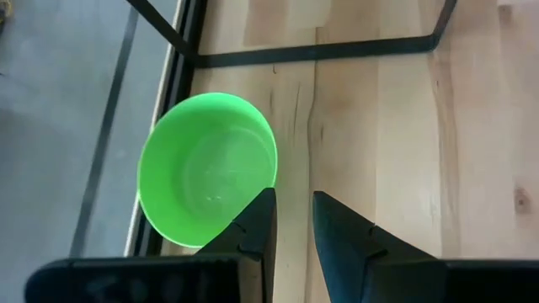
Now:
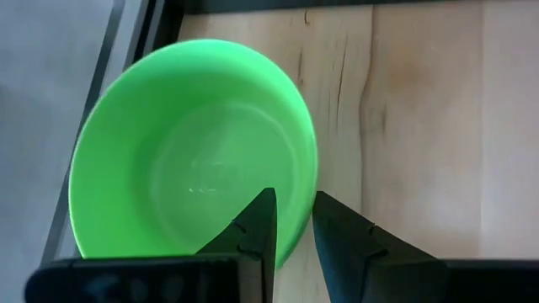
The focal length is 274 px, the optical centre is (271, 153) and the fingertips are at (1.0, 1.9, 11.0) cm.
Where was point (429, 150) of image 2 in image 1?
[348, 151]
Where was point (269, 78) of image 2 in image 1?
[253, 114]
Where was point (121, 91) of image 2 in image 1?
[163, 126]
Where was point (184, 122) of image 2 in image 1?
[199, 140]
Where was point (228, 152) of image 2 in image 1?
[230, 161]
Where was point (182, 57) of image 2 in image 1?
[200, 103]
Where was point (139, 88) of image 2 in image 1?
[173, 123]
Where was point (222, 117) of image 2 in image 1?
[223, 136]
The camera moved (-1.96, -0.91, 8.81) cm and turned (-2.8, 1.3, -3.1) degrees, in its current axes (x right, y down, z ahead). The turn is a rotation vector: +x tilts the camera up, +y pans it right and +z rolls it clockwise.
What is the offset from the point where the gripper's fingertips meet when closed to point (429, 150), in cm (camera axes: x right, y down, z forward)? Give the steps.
Same point in image 1: (348, 151)
Lens distortion: small
Corrected for the turn = (348, 151) rotated by (2.8, -1.3, 3.1) degrees = (342, 142)
Disparity in x = 342 − 429 = -87 px
Pixels from centre = 342 − 271 = 71 px
Depth = (focal length × move right − pixels from centre × move ahead) ÷ disparity = (274 × (-1.96) − 71 × 8.81) ÷ (-87) = (-537.04 − 625.51) ÷ (-87) = -1162.55 ÷ (-87) = 13.4 cm
Right of the camera = (x − centre x) × depth ÷ focal length = (429 − 271) × 13.4 ÷ 274 = 7.7 cm
Down from the camera = (y − centre y) × depth ÷ focal length = (150 − 153) × 13.4 ÷ 274 = -0.1 cm
Offset = (right, down, depth) − fingertips = (7.7, -0.1, 13.4) − (1.0, 1.9, 11.0) = (6.7, -2.0, 2.4) cm
Between the fingers? no
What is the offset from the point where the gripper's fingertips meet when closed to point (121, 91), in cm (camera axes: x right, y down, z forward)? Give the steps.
Same point in image 1: (163, 126)
Lens distortion: small
Corrected for the turn = (163, 126) rotated by (2.8, -1.3, 3.1) degrees = (157, 106)
Disparity in x = 157 − 121 = 36 px
Pixels from centre = 157 − 271 = -114 px
Depth = (focal length × move right − pixels from centre × move ahead) ÷ disparity = (274 × (-1.96) − (-114) × 8.81) ÷ 36 = (-537.04 − (-1004.34)) ÷ 36 = 467.3 ÷ 36 = 13.0 cm
Right of the camera ≈ -7.3 cm
Down from the camera ≈ -3.0 cm
Offset = (right, down, depth) − fingertips = (-7.3, -3.0, 13.0) − (1.0, 1.9, 11.0) = (-8.3, -4.9, 2.0) cm
Between the fingers? no
